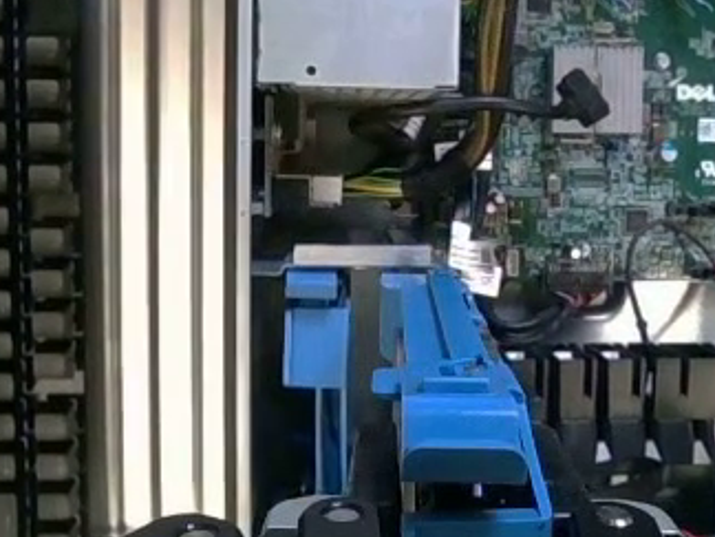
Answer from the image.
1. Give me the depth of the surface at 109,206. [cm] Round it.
Approximately 44 centimeters.
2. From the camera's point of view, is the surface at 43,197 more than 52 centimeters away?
Nope.
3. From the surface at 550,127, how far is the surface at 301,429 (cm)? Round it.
approx 19 centimeters
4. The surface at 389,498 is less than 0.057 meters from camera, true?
Nope.
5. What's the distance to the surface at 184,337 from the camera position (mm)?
The depth is 443 millimeters.
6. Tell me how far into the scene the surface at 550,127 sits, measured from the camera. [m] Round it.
Looks like 0.42 meters.
